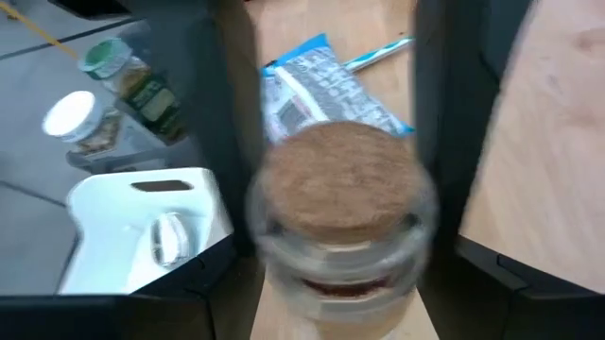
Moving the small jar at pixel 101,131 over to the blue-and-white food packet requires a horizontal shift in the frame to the right.
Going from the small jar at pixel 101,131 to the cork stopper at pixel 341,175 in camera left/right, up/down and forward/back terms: 7.1 inches to the right, 1.4 inches down and 7.7 inches back.
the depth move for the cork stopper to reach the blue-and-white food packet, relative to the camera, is farther
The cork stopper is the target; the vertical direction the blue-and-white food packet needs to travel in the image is down.
